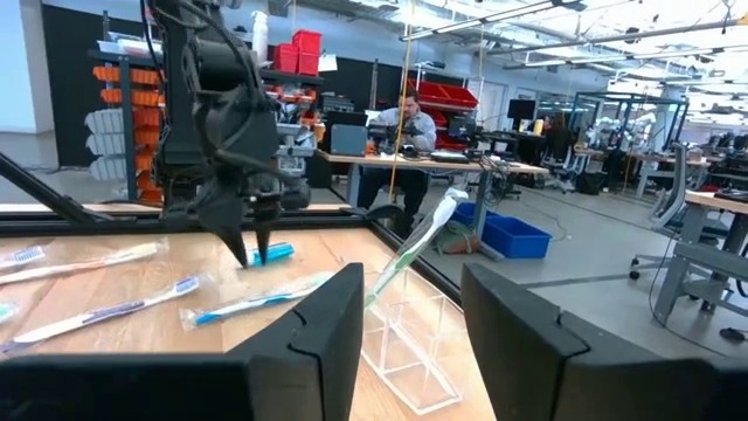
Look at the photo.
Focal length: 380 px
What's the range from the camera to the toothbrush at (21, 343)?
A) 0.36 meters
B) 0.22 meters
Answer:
A
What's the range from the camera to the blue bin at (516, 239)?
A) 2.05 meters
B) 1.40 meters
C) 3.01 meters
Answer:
C
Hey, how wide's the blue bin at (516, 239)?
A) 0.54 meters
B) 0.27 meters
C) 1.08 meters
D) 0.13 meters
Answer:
A
